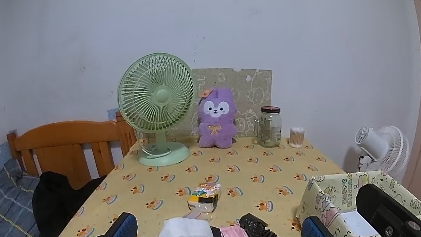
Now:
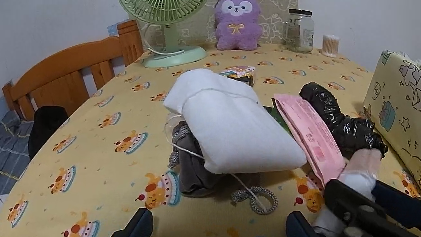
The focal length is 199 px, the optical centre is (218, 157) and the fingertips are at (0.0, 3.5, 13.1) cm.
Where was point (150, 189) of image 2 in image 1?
out of view
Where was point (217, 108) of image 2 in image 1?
out of view
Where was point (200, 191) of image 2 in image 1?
out of view
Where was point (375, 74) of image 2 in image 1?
[303, 196]
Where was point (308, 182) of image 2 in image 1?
out of view
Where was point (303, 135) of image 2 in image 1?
out of view
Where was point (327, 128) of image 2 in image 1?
out of view
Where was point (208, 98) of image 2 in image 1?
out of view
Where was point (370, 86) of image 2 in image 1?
[300, 203]
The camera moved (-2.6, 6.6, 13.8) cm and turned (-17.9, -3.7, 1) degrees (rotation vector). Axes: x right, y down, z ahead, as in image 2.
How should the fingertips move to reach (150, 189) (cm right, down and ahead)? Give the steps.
Match in image 1: out of view, so can't triangulate
Estimated depth ≈ 14.7 cm
Right of the camera ≈ -5.3 cm
Down from the camera ≈ 2.5 cm
Offset = (right, down, depth) - fingertips = (-5.3, 2.5, 14.7) - (0.0, 3.5, 13.1) = (-5.3, -1.0, 1.6) cm
Between the fingers? no
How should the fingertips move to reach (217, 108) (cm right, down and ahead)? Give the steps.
Match in image 1: out of view, so can't triangulate
Estimated depth ≈ 11.0 cm
Right of the camera = (x - centre x) · depth / focal length = (217 - 218) · 11.0 / 199 = -0.1 cm
Down from the camera = (y - centre y) · depth / focal length = (108 - 157) · 11.0 / 199 = -2.7 cm
Offset = (right, down, depth) - fingertips = (-0.1, -2.7, 11.0) - (0.0, 3.5, 13.1) = (-0.1, -6.2, -2.1) cm
Between the fingers? no
